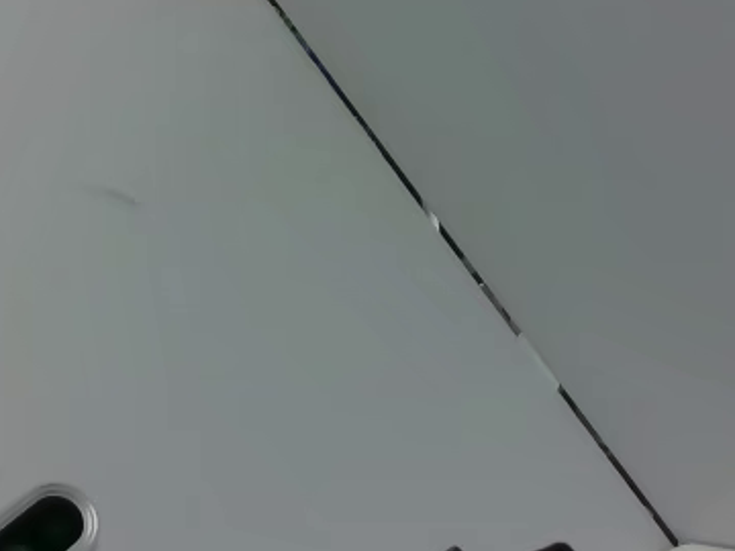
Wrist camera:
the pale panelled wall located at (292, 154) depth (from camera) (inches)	32.9
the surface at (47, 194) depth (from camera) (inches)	31.1
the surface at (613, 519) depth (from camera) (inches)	34.3
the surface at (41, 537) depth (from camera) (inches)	13.2
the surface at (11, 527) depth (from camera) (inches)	13.1
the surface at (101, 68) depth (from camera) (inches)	31.7
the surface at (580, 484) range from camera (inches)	34.2
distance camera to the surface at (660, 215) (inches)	25.1
